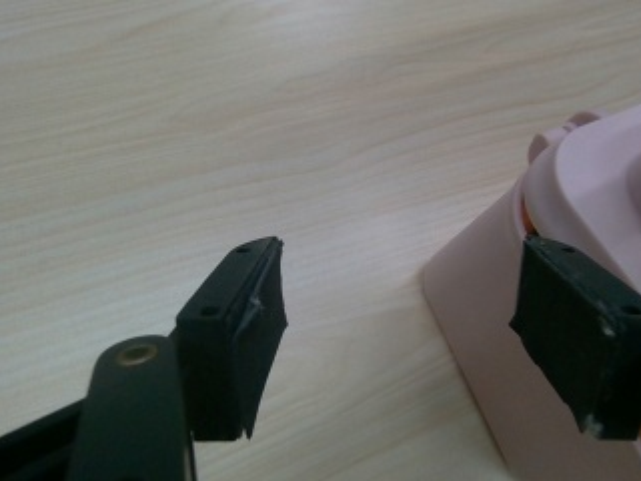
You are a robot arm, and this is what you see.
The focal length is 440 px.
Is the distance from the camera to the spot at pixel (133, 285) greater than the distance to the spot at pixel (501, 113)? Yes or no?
No
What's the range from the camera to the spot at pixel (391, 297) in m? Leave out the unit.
0.264
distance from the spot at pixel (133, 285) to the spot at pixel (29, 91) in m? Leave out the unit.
0.138
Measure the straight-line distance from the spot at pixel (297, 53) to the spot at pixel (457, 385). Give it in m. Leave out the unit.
0.244
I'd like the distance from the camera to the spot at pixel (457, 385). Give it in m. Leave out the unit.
0.253
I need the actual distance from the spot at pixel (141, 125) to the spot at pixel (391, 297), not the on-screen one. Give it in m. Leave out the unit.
0.188
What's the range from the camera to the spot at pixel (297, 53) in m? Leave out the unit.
0.305
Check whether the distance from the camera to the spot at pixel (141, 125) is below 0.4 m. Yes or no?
Yes
